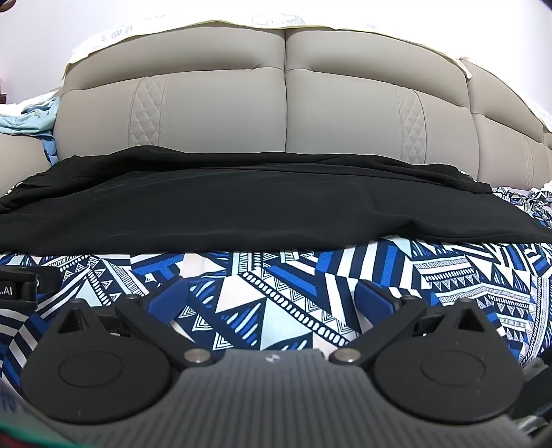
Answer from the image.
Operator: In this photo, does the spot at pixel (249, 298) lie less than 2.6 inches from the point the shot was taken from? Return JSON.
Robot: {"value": false}
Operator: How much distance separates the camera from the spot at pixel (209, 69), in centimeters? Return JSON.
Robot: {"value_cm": 56.6}
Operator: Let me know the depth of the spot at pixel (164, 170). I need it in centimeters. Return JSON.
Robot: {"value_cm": 34.2}
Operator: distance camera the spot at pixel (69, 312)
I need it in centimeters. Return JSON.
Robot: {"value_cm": 6.4}
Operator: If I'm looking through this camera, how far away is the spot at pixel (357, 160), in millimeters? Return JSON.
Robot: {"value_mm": 391}
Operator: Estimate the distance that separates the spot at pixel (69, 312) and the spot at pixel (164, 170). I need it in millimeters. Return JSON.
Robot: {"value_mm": 307}
